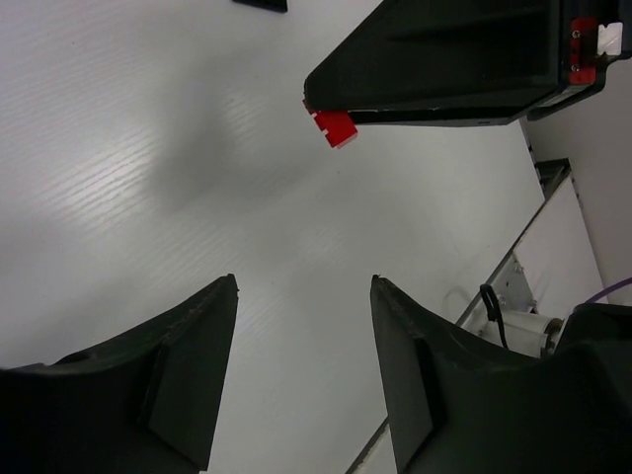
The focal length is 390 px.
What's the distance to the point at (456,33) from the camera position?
Depth: 13.1 centimeters.
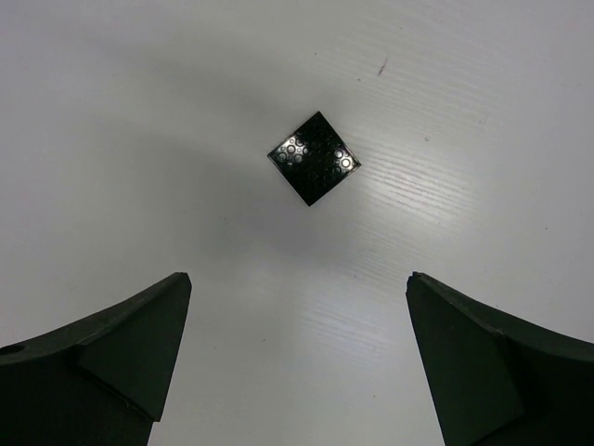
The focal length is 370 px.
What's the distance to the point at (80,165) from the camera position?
Depth: 26.6 centimeters.
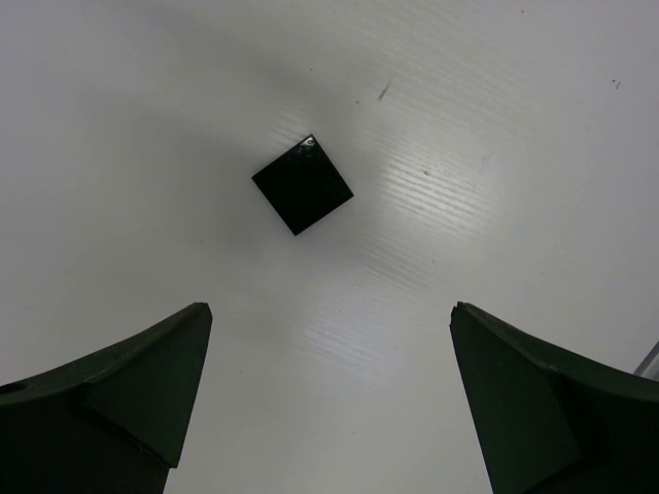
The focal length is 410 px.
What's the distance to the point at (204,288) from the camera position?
Depth: 28.4 centimeters.
